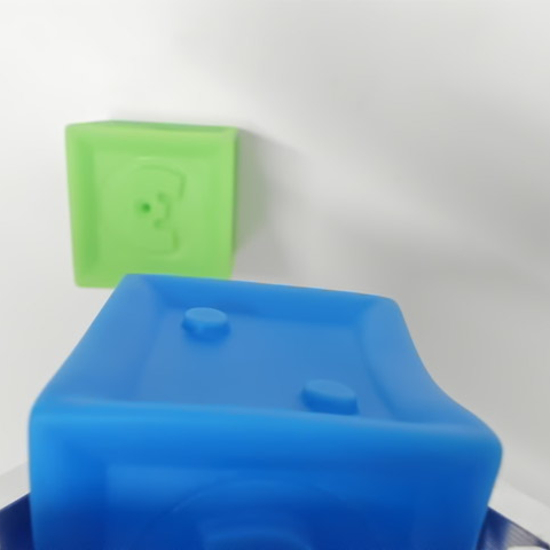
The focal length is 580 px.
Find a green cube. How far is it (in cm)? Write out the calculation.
Location: (152, 186)
Endpoints: (70, 204), (233, 204)
Size in pixels = 233 − 70 = 163 px
Physical size ≈ 5.5 cm
Distance from the camera = focal length × physical size / size in pixels = 580 × 5.5 / 163 = 19.6 cm
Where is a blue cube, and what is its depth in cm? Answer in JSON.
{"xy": [178, 424], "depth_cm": 6.9}
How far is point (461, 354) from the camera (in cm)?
26.6
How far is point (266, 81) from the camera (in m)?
0.23
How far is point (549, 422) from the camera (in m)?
0.28
